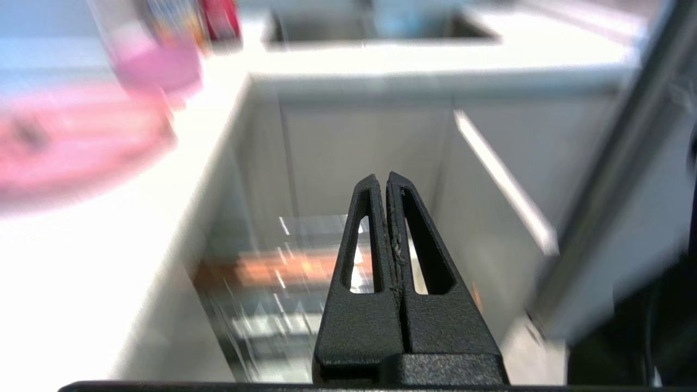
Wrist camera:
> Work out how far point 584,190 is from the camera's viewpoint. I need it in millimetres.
816 millimetres
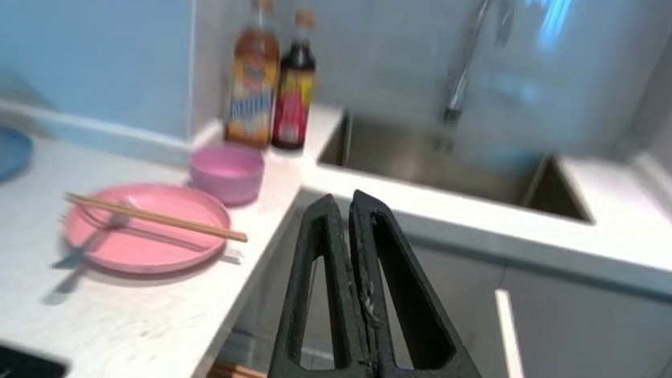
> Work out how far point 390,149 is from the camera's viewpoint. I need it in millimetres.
1395 millimetres
